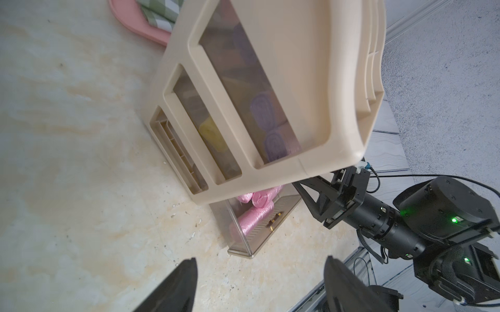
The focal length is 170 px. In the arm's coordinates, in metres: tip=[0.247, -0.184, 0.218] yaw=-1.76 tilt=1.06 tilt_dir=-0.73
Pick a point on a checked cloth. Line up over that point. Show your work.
Checked cloth: pixel (159, 10)
Going straight down, the gripper lands at: (153, 250)
Gap right in the image ≈ -0.066 m (measured parallel to the ground, though from here the point appears right of the landing spot)
Gap up in the image ≈ 0.359 m
Image right, in the arm's axes = (cos(yaw), sin(yaw)) = (cos(-1.76), sin(-1.76)) = (-0.188, -0.982)
Image up, in the arm's axes = (-sin(yaw), cos(yaw)) = (0.982, -0.188)
Move = gap right × image right + gap up × image up = -0.066 × (-0.188, -0.982) + 0.359 × (0.982, -0.188) = (0.365, -0.003) m
Goal = tip + move = (0.247, -0.184) + (0.365, -0.003) = (0.612, -0.187) m
Distance to move = √(0.365² + (-0.003)²) = 0.365 m
Lined up before moving (within 0.02 m)? 0.365 ≥ 0.02, so no
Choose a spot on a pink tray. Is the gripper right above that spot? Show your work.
Pink tray: pixel (140, 30)
Going straight down, the gripper lands at: (153, 250)
Gap right in the image ≈ -0.082 m
Gap up in the image ≈ 0.304 m
Image right, in the arm's axes = (cos(yaw), sin(yaw)) = (cos(-1.76), sin(-1.76)) = (-0.188, -0.982)
Image up, in the arm's axes = (-sin(yaw), cos(yaw)) = (0.982, -0.188)
Move = gap right × image right + gap up × image up = -0.082 × (-0.188, -0.982) + 0.304 × (0.982, -0.188) = (0.314, 0.023) m
Goal = tip + move = (0.247, -0.184) + (0.314, 0.023) = (0.561, -0.161) m
Distance to move = √(0.314² + 0.023²) = 0.315 m
Lined up (within 0.02 m)? 0.315 ≥ 0.02, so no
